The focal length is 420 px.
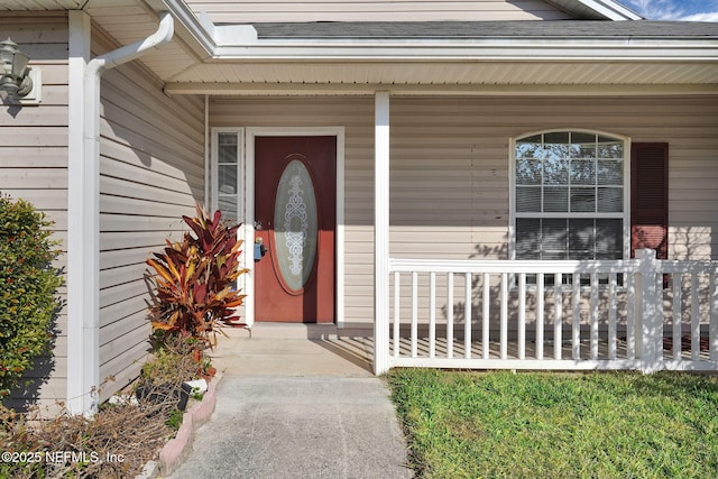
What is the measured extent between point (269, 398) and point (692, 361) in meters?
3.40

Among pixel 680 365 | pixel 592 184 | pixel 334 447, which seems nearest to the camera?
pixel 334 447

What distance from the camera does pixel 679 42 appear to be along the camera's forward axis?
3160 millimetres

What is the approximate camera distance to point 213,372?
328cm

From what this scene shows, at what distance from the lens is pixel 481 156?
454 cm

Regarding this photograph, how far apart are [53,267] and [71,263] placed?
114 mm

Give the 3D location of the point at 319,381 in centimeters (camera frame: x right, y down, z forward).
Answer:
(-32, 114, 337)

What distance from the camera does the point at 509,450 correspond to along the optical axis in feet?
7.66

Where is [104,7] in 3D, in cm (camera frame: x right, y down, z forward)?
(-148, -135, 246)

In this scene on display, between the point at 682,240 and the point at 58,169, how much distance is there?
18.5ft

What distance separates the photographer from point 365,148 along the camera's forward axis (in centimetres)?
456

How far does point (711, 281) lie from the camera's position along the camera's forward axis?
136 inches

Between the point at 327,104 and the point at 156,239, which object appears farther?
the point at 327,104

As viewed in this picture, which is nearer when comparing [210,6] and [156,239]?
[156,239]

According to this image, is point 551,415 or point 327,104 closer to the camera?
point 551,415

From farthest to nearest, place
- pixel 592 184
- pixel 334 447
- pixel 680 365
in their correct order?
1. pixel 592 184
2. pixel 680 365
3. pixel 334 447

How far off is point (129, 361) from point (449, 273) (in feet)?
8.27

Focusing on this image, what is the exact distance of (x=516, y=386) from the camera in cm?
318

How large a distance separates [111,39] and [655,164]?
201 inches

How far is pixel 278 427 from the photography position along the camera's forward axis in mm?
2646

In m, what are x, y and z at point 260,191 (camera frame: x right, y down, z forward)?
(-1.09, -0.53, 4.68)

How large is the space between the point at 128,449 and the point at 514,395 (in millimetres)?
2457

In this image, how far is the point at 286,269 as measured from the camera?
4672mm
